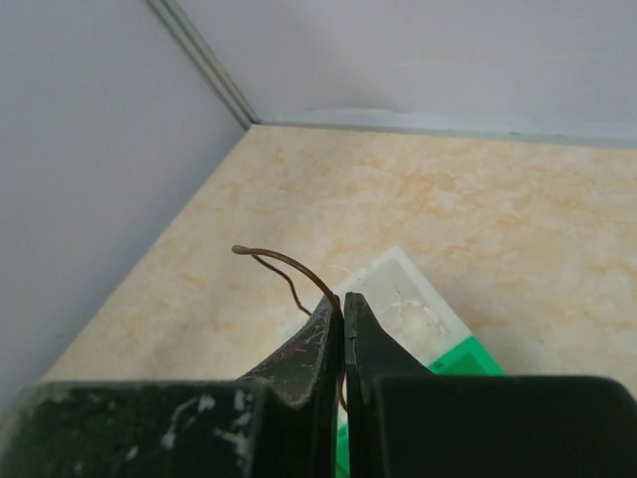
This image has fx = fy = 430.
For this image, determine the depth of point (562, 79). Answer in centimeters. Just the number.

45.3

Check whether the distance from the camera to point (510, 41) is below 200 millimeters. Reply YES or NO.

NO.

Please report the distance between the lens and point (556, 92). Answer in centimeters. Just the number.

47.0

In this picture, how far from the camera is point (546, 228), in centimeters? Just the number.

42.5

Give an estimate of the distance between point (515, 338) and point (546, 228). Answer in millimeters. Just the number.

126

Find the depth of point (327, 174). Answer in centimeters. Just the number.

65.4

